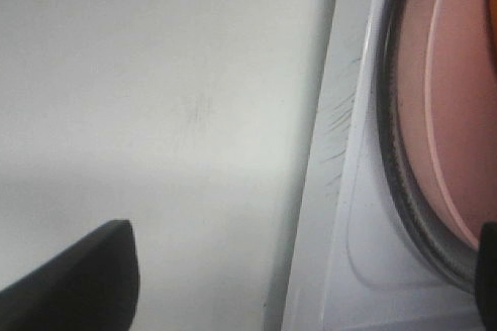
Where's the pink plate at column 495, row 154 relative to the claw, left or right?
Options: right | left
right
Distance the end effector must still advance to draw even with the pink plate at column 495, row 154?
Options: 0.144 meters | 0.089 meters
0.144 meters
